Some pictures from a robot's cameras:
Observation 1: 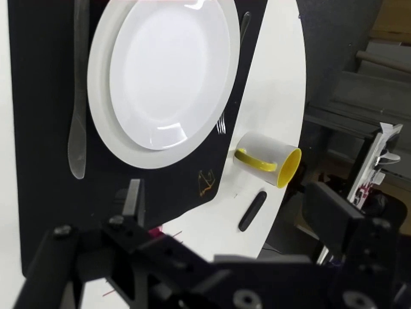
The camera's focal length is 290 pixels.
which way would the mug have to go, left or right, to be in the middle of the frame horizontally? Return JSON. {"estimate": "left"}
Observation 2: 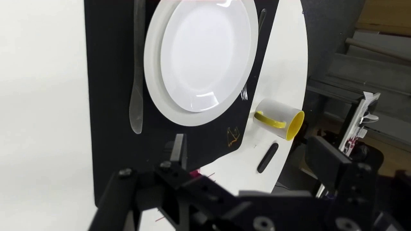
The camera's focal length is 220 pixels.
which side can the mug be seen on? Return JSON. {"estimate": "right"}
